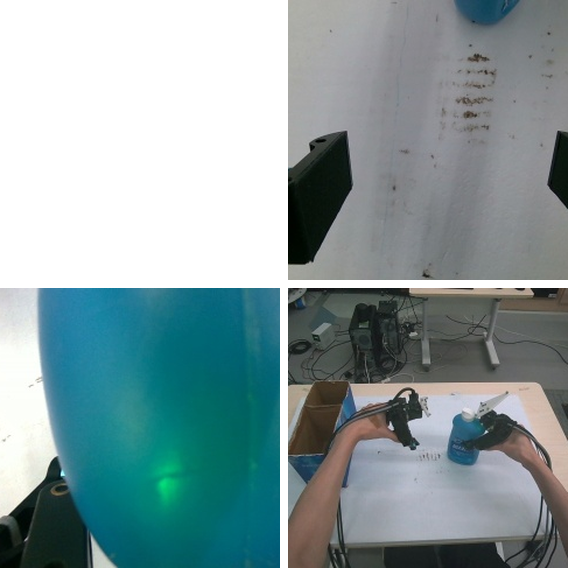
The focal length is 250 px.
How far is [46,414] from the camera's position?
21.9 cm

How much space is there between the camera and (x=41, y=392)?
22.9cm

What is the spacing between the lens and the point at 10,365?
245mm

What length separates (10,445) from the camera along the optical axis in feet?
0.695

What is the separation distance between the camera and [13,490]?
0.643 feet

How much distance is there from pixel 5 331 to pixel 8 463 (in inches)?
5.54

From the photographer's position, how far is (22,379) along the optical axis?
23.7cm

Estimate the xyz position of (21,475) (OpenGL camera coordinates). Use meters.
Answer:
(-0.090, -0.036, -0.200)

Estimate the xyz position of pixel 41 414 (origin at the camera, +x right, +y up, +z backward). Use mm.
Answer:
(-82, 11, -220)

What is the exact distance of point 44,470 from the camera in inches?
7.84

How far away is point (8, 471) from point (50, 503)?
0.490ft

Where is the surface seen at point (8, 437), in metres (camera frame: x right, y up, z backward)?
(-0.106, -0.008, -0.215)

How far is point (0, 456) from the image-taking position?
8.22 inches

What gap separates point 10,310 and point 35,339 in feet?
0.179

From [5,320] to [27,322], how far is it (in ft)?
0.083

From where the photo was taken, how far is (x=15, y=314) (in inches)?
10.69
